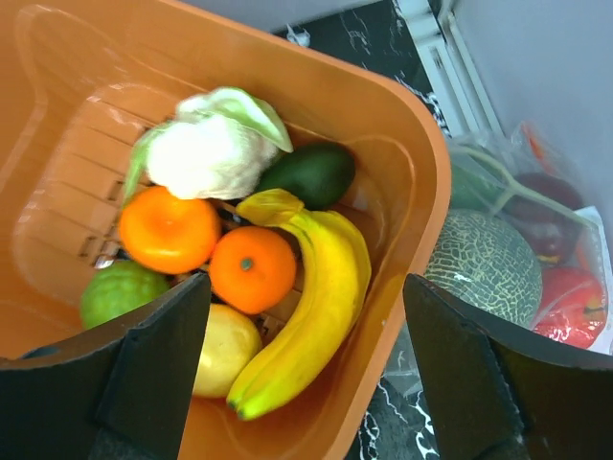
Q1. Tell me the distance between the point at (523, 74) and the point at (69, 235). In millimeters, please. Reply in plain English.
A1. The direct distance between the point at (523, 74) and the point at (69, 235) works out to 469 millimeters.

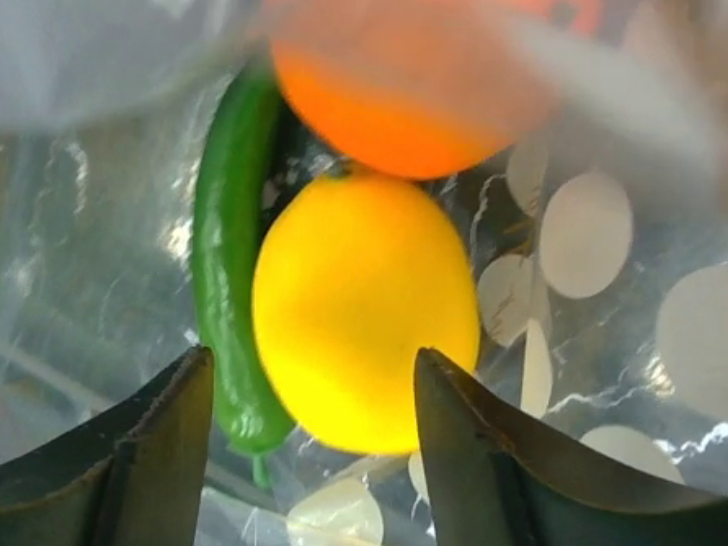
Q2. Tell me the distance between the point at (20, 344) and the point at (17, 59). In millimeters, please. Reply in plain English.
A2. The direct distance between the point at (20, 344) and the point at (17, 59) works out to 115 millimeters.

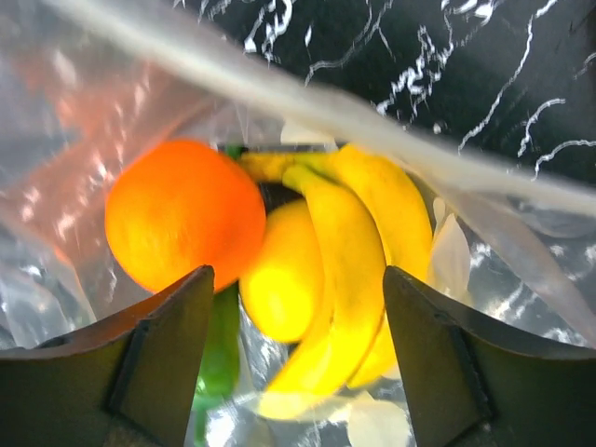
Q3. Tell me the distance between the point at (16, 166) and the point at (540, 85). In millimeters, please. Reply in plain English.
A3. The direct distance between the point at (16, 166) and the point at (540, 85) works out to 375 millimeters.

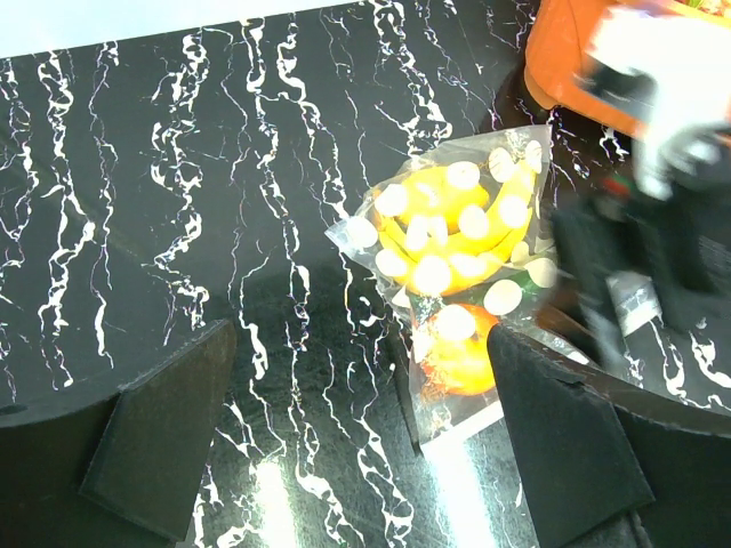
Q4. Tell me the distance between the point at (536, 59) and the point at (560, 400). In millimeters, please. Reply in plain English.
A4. The direct distance between the point at (536, 59) and the point at (560, 400) works out to 476 millimeters.

